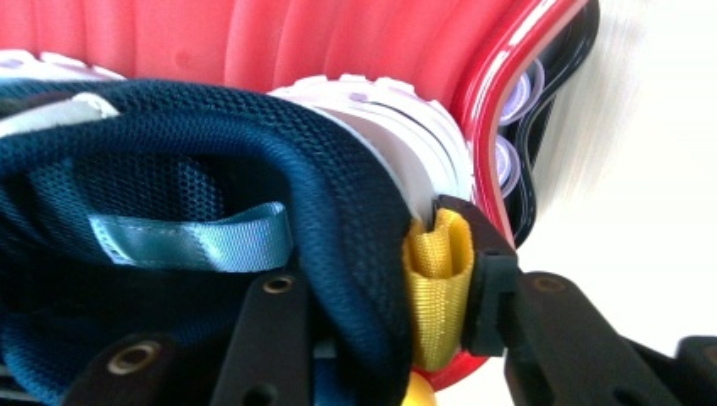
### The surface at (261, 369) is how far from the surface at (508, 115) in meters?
0.310 meters.

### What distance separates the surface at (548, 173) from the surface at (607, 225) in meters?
0.083 meters.

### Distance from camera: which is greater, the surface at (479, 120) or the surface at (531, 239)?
The surface at (531, 239).

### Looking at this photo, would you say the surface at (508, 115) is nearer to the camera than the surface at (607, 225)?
Yes.

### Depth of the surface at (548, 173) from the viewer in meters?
0.414 meters.

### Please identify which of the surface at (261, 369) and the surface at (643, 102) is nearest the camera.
The surface at (261, 369).

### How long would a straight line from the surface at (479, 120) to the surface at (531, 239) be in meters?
0.341 meters.

